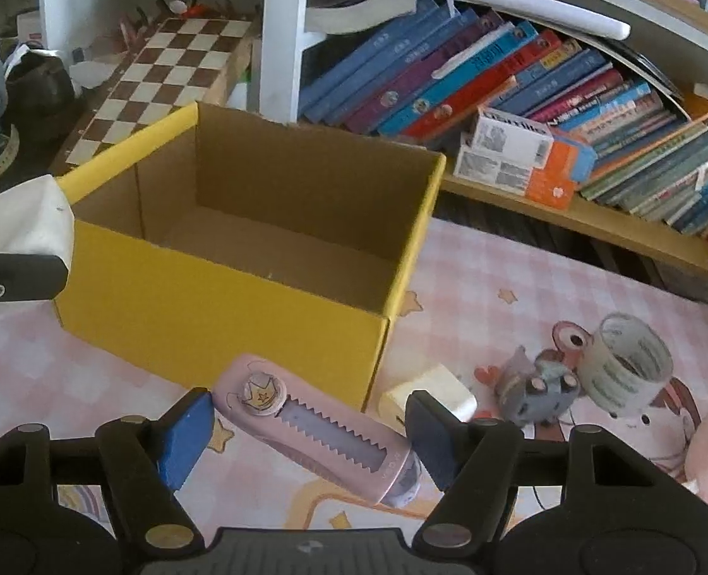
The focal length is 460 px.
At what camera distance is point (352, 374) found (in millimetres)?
241

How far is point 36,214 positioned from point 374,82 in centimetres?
46.1

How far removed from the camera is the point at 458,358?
366mm

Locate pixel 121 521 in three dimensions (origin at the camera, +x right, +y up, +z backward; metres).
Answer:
(-0.033, -0.035, -0.057)

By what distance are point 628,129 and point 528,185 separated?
0.550 ft

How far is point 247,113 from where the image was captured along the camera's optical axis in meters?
0.40

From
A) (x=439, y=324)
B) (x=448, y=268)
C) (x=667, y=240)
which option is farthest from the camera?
(x=667, y=240)

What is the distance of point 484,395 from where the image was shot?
13.39 inches

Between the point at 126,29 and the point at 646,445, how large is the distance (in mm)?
865

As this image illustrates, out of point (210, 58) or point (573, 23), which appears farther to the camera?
point (210, 58)

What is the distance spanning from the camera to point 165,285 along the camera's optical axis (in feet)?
0.80

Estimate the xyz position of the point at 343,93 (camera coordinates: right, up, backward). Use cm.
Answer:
(-1.0, 24.0, -55.1)

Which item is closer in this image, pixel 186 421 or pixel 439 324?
pixel 186 421

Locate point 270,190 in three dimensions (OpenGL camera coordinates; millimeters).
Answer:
(-79, 93, -439)

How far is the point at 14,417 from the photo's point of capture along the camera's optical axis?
25.0cm

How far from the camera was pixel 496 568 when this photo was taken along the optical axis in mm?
50

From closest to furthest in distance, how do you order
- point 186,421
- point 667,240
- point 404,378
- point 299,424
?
point 186,421
point 299,424
point 404,378
point 667,240

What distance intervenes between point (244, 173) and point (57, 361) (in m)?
0.24

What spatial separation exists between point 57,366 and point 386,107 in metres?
0.46

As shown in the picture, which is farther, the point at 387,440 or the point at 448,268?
the point at 448,268

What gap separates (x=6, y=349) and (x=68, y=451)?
299 mm

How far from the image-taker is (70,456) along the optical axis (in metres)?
0.08

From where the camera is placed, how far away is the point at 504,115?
49.6cm
